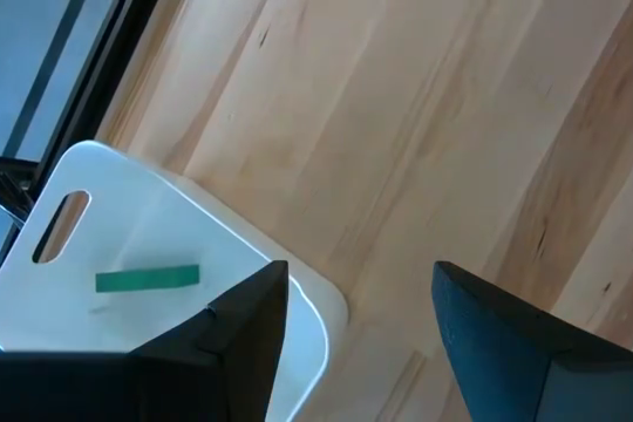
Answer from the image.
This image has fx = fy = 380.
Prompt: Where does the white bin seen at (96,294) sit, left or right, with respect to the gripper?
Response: left

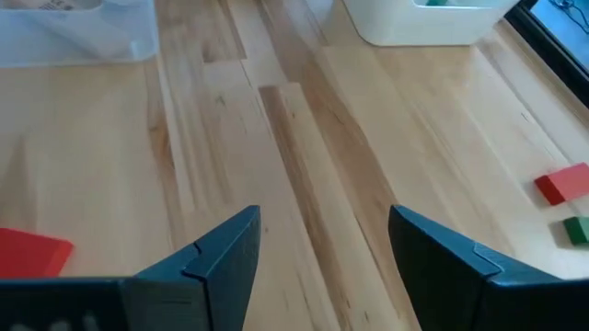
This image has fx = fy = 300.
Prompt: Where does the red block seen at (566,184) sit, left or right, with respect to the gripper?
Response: right

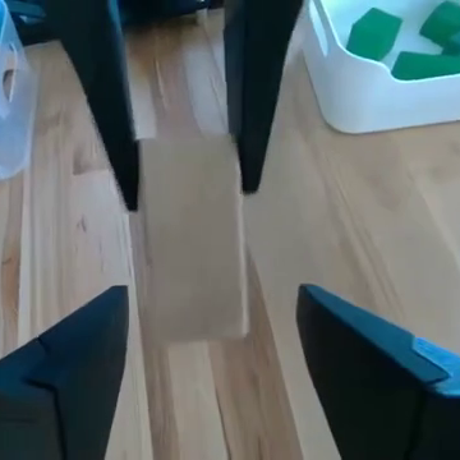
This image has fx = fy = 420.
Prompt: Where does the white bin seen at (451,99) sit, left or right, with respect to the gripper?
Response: right

